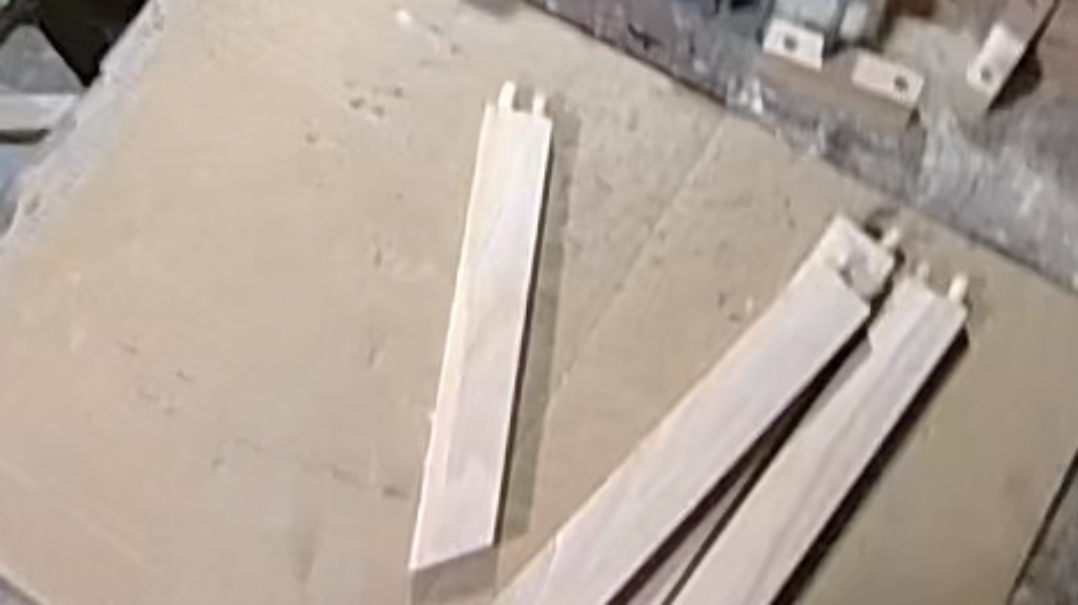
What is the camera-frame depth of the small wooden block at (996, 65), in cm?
86.8
